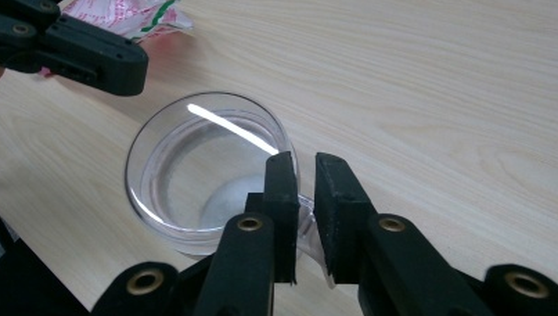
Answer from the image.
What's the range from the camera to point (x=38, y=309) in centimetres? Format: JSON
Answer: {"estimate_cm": 28.9}
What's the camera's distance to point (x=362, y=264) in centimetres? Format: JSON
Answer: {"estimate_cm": 7.5}
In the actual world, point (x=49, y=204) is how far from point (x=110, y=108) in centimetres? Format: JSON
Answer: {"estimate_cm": 10.9}
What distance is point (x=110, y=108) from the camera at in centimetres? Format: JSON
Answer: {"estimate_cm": 31.4}
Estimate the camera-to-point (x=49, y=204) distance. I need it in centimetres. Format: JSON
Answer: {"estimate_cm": 26.4}
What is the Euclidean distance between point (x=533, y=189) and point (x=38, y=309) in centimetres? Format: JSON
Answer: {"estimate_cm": 43.9}
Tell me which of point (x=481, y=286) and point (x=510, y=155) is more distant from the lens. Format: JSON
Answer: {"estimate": "point (x=510, y=155)"}
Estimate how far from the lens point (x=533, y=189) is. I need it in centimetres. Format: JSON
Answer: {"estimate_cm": 21.3}
